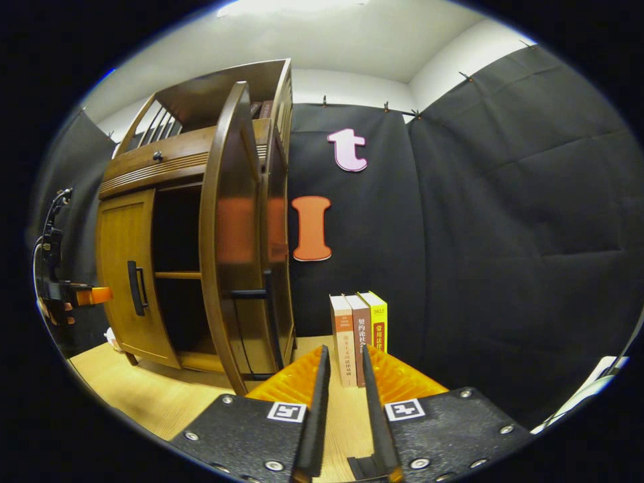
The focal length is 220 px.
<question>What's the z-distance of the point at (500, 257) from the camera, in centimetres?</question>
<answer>It's 61.2 cm away.</answer>
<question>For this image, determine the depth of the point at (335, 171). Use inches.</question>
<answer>The camera is 42.2 in from the point at (335, 171).</answer>
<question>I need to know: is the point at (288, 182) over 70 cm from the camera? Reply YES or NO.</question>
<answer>YES</answer>
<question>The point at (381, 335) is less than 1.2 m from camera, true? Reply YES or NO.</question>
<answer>YES</answer>
